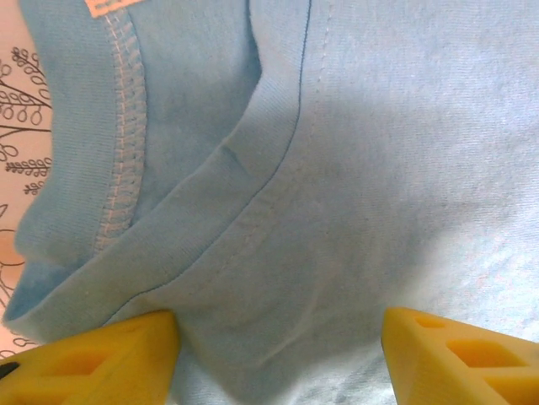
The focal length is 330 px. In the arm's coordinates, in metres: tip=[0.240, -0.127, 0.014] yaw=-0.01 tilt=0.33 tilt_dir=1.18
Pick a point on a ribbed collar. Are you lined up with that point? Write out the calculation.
Ribbed collar: at (214, 216)
Going straight down, the gripper lands at: (278, 322)
Error right in the picture ≈ -0.017 m
Error up in the picture ≈ 0.031 m
Picture right, in the arm's axes = (cos(yaw), sin(yaw)) = (cos(-0.01), sin(-0.01)) = (1.000, -0.010)
Picture up, in the arm's axes = (-sin(yaw), cos(yaw)) = (0.010, 1.000)
Move = error right × picture right + error up × picture up = -0.017 × (1.000, -0.010) + 0.031 × (0.010, 1.000) = (-0.017, 0.031) m
New position = tip + move = (0.240, -0.127) + (-0.017, 0.031) = (0.223, -0.096) m
Length of the move = √((-0.017)² + 0.031²) = 0.035 m
Lined up (within 0.02 m)? 0.035 ≥ 0.02, so no
